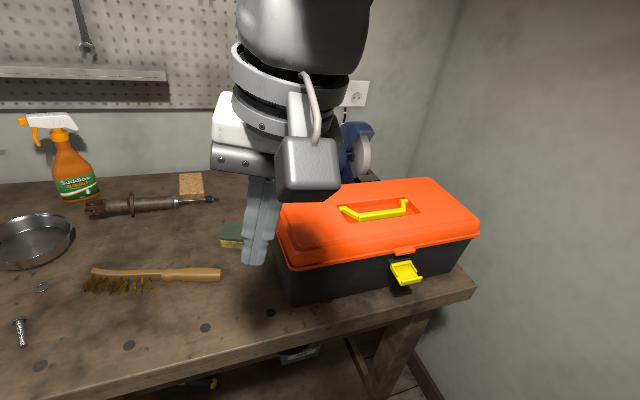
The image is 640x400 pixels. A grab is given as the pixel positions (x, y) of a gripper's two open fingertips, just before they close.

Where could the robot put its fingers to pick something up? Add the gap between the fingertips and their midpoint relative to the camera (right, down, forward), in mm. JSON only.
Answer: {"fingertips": [[151, 299], [163, 267]], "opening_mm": 79, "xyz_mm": [-323, 164, 629]}

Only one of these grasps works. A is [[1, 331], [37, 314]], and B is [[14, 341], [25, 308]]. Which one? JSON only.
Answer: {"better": "A", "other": "slips"}

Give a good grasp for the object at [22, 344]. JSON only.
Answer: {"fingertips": [[7, 339], [35, 326]]}

